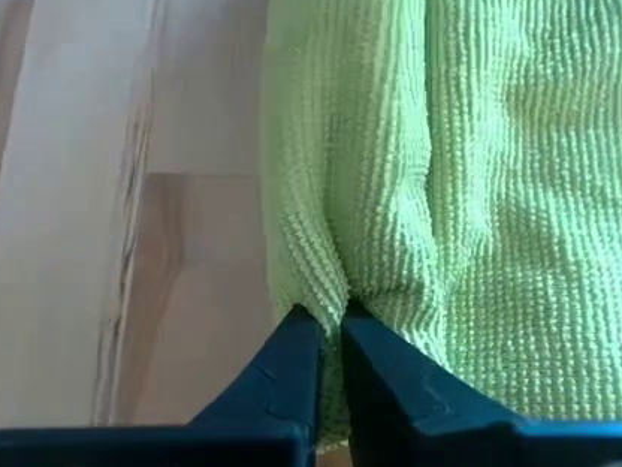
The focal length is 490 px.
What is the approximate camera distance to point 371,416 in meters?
0.073

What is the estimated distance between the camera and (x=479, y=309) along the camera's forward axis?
0.110m

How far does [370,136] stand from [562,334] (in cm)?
5.9

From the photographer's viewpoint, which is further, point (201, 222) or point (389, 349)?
point (201, 222)

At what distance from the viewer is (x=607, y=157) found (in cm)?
11.9

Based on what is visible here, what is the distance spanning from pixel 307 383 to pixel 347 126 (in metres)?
0.059

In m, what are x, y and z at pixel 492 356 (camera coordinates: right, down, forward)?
(0.039, 0.027, 0.106)

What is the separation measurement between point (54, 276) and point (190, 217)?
3.6 centimetres

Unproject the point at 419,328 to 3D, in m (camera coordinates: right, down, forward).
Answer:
(0.023, 0.020, 0.103)

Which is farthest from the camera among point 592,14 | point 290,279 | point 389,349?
point 592,14

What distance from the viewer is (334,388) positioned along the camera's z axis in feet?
0.301

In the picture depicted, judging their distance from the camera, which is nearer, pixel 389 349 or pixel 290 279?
pixel 389 349

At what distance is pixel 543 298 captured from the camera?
0.352 ft

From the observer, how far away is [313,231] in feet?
0.338

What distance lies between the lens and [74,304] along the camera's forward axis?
109 mm

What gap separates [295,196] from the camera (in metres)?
0.105

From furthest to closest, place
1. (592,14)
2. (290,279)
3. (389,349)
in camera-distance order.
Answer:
(592,14), (290,279), (389,349)

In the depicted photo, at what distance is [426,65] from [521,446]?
0.327 feet

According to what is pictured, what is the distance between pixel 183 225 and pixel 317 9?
58mm

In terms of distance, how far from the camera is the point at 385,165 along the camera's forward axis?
10.3 centimetres

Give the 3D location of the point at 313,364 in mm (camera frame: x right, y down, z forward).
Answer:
(0, 20, 74)

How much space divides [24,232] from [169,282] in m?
0.039
